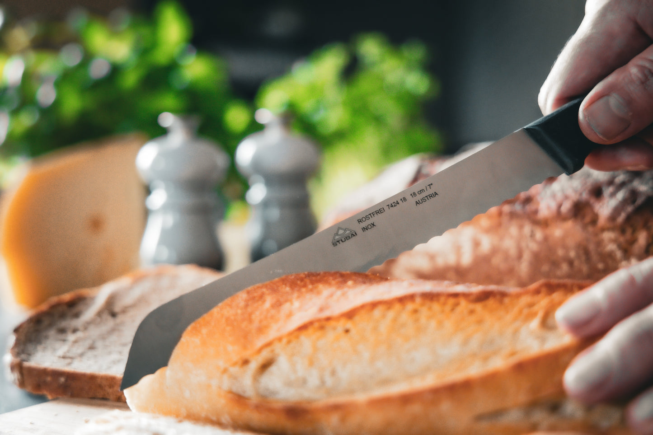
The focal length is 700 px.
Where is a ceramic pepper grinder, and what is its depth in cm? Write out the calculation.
Position in the image: (181, 196)
Edge pixels: (177, 116), (184, 262)
Size in the image = √((184 - 177)² + (262 - 116)²) = 146 px
Physical size ≈ 8.8 cm
Distance = focal length · physical size / size in the image = 700 · 8.8 / 146 = 42.2 cm
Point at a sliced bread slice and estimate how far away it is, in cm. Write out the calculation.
Position in the image: (93, 333)
Edge pixels: (15, 382), (209, 268)
Size in the image = √((209 - 15)² + (382 - 268)²) = 225 px
Physical size ≈ 10.5 cm
Distance = focal length · physical size / size in the image = 700 · 10.5 / 225 = 32.7 cm
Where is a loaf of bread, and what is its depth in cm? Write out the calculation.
Position in the image: (375, 358)
Edge pixels: (124, 394), (587, 343)
Size in the image = √((587 - 124)² + (394 - 343)²) = 466 px
Physical size ≈ 16.0 cm
Distance = focal length · physical size / size in the image = 700 · 16.0 / 466 = 24.0 cm
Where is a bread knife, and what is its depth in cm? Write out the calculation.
Position in the image: (382, 225)
Edge pixels: (130, 349), (581, 134)
Size in the image = √((581 - 130)² + (349 - 134)²) = 500 px
Physical size ≈ 19.3 cm
Distance = focal length · physical size / size in the image = 700 · 19.3 / 500 = 27.0 cm
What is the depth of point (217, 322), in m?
0.26
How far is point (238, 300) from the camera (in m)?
0.26
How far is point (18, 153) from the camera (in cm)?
49.8
